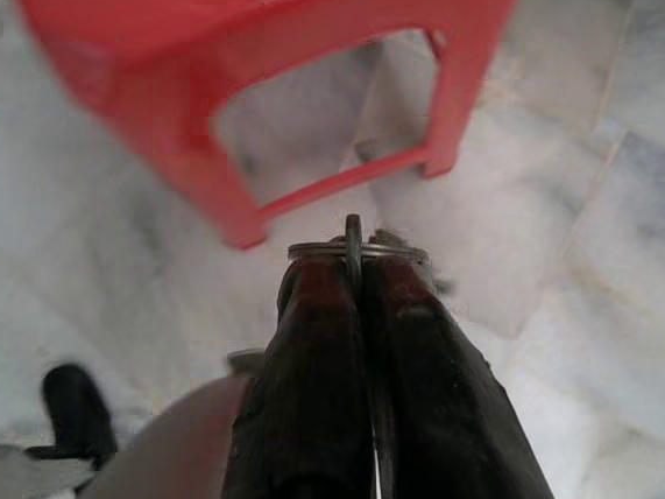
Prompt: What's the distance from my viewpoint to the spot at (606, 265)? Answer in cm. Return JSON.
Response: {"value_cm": 64}

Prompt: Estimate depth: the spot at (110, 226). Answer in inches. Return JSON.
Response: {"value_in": 26}

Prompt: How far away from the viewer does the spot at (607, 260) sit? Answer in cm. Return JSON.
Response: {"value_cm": 64}

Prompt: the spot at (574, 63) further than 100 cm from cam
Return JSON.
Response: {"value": false}

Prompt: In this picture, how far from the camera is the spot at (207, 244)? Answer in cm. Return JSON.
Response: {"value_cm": 65}

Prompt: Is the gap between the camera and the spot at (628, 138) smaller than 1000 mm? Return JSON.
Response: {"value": true}

